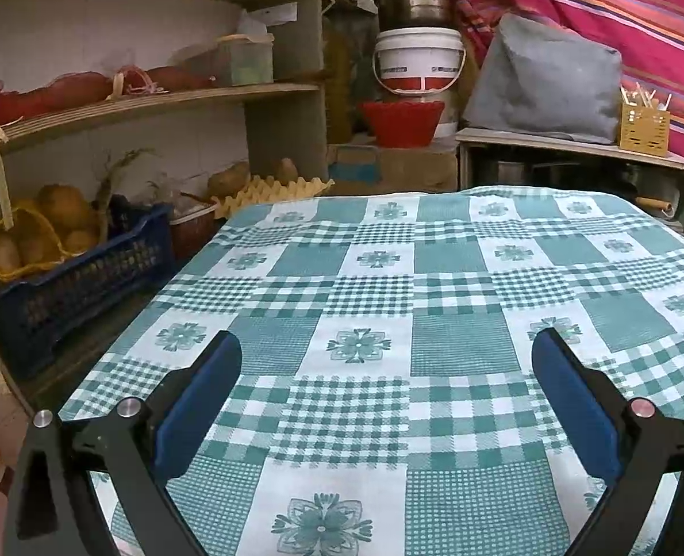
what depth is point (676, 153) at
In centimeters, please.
Depth: 78.2 centimeters.
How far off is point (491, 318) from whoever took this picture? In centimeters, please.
I'd say 28.1 centimeters.
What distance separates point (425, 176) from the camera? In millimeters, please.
823 millimeters from the camera.
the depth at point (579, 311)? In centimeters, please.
I'd say 26.4 centimeters.
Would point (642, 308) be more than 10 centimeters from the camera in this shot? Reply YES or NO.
YES
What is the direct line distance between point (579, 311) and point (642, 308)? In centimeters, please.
~7.3 centimeters
